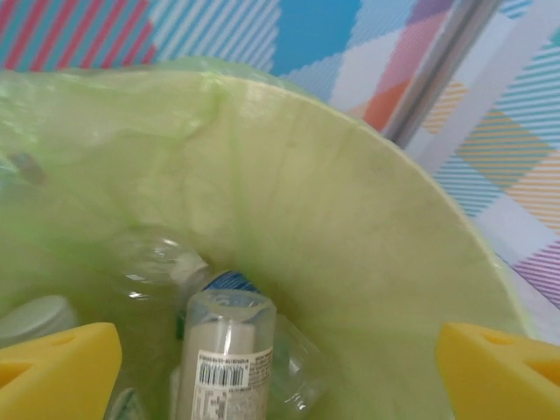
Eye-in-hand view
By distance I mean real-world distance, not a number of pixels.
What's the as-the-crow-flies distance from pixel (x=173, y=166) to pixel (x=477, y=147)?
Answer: approximately 43.6 cm
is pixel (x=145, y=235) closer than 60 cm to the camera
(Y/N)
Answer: Y
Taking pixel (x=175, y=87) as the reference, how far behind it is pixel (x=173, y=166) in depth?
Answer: approximately 3.8 cm
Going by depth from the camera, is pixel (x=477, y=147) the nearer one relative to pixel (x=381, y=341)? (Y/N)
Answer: N
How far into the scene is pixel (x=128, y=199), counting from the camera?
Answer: approximately 21.6 cm
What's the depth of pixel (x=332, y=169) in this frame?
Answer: approximately 19.2 cm
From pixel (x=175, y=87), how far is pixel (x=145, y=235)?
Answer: approximately 12.0 cm
